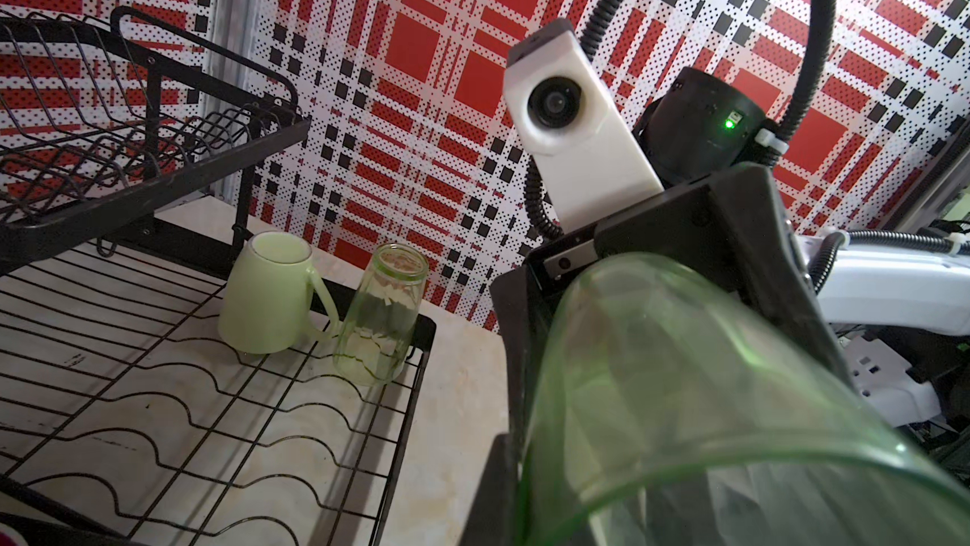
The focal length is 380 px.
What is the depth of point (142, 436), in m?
0.325
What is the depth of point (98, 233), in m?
0.197
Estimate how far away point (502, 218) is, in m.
0.660
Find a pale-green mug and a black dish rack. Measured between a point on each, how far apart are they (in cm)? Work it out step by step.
Pale-green mug: at (274, 281), depth ≈ 38.5 cm
Black dish rack: at (145, 435), depth ≈ 32.3 cm
Gap across the image ≈ 13.5 cm
Depth gap = 38.5 − 32.3 = 6.2 cm
Distance = √(gap across the image² + depth gap²) = √(13.5² + 6.2²) = 14.9 cm
